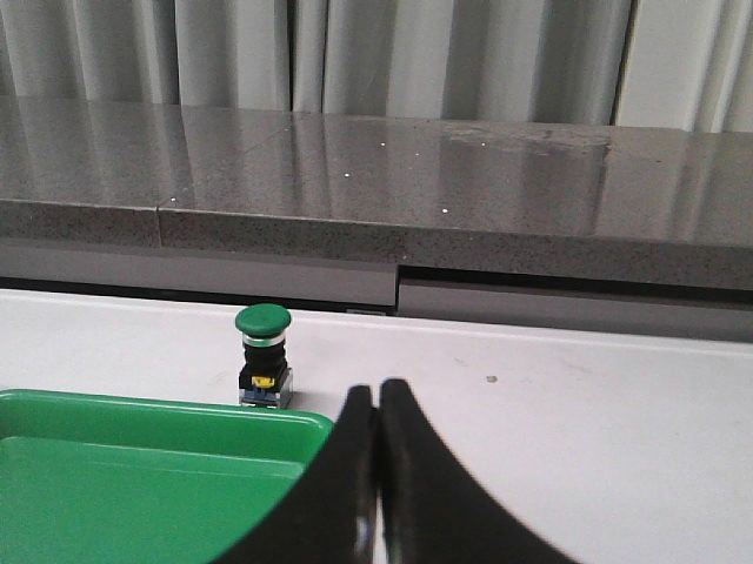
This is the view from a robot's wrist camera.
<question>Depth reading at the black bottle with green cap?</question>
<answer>399 mm</answer>
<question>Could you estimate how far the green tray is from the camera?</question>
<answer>358 mm</answer>
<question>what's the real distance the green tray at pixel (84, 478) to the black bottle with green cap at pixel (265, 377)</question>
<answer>123 mm</answer>
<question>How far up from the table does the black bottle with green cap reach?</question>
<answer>77 mm</answer>
